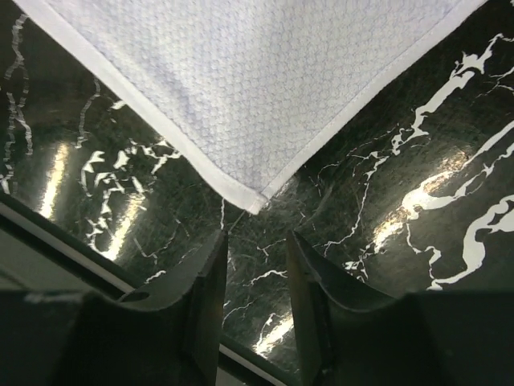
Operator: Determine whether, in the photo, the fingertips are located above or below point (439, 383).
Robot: Above
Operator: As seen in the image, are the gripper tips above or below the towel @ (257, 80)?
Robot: Below
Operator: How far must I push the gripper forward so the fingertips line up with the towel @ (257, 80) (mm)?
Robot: Roughly 72 mm
